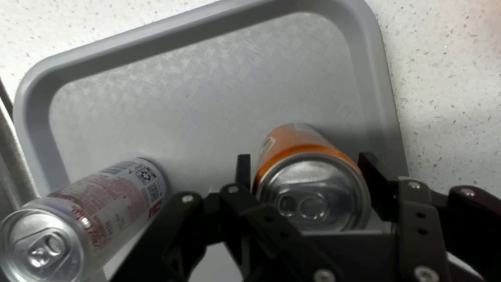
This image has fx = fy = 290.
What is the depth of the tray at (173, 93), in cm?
23.4
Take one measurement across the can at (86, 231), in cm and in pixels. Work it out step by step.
True size ~ 5.2 cm
Opposite edges: (67, 187), (102, 266)
Size in pixels = sqrt((102 - 67)**2 + (266 - 187)**2) = 86 px
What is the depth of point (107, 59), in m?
0.23
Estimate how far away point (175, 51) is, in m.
0.23
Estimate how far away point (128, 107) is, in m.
0.24
